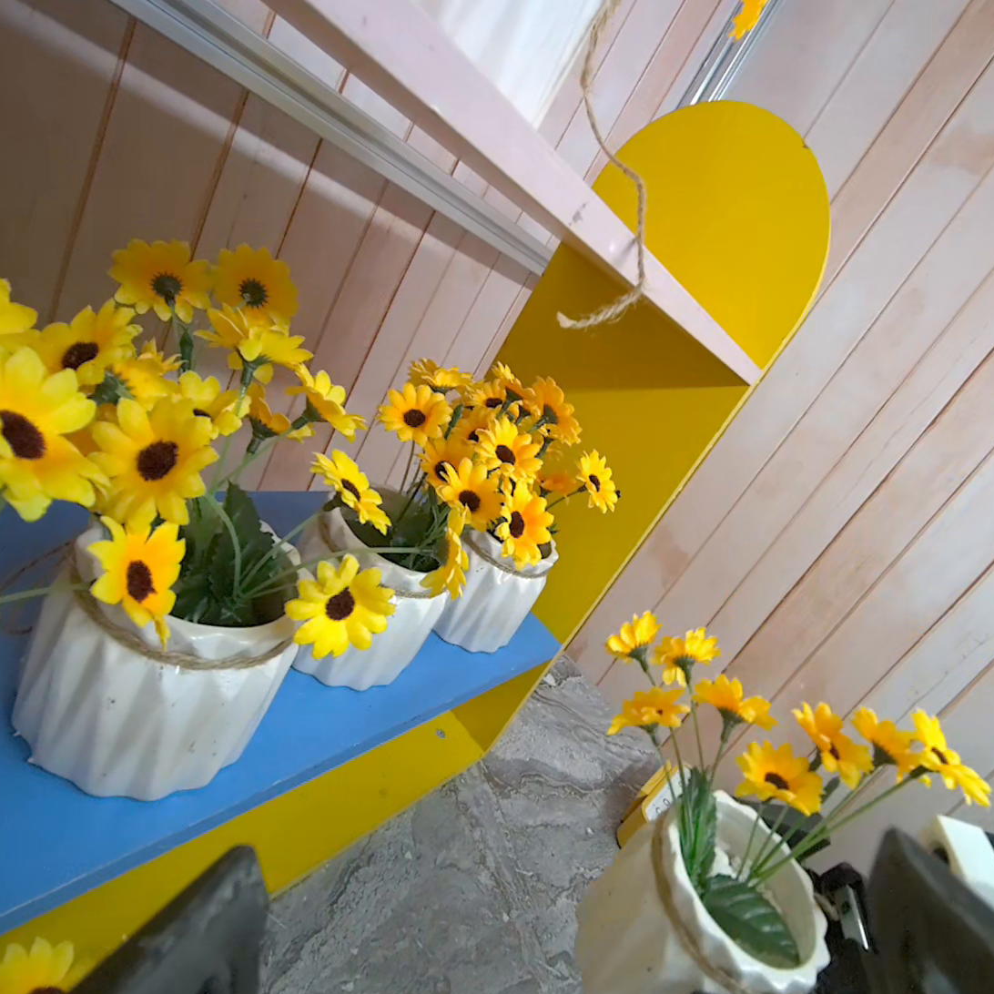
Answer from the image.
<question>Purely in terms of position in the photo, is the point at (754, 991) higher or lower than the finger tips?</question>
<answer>lower</answer>
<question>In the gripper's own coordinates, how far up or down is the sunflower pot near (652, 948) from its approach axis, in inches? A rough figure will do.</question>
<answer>down: 7 inches</answer>
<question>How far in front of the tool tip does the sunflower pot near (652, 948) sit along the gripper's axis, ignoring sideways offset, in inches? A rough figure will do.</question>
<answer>around 3 inches</answer>
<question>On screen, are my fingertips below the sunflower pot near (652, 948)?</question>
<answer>no</answer>
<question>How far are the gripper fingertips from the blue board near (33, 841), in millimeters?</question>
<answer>around 222 millimeters</answer>
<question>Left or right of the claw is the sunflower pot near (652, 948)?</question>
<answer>right</answer>
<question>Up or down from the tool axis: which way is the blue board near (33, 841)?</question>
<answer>down</answer>
